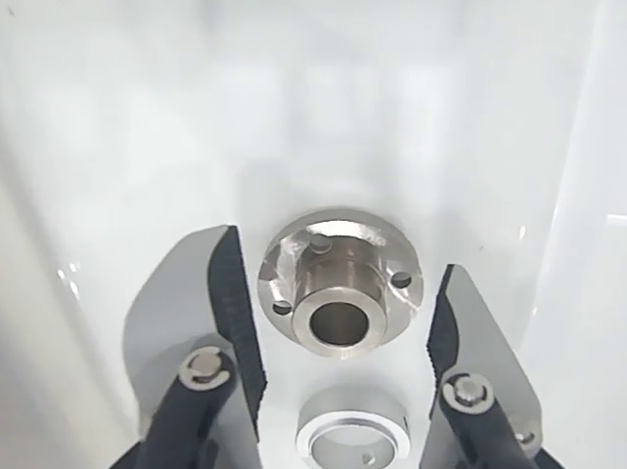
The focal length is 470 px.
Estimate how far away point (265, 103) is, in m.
0.134
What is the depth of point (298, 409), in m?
0.206
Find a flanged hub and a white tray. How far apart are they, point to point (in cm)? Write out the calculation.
Flanged hub: at (340, 296), depth ≈ 13.9 cm
White tray: at (22, 147), depth ≈ 14.4 cm
Difference in the image plane ≈ 11.1 cm
Depth difference = 14.4 - 13.9 = 0.5 cm
Total distance = sqrt(difference in the image plane^2 + depth difference^2) = sqrt(11.1^2 + 0.5^2) = 11.1 cm
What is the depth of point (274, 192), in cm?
14.9
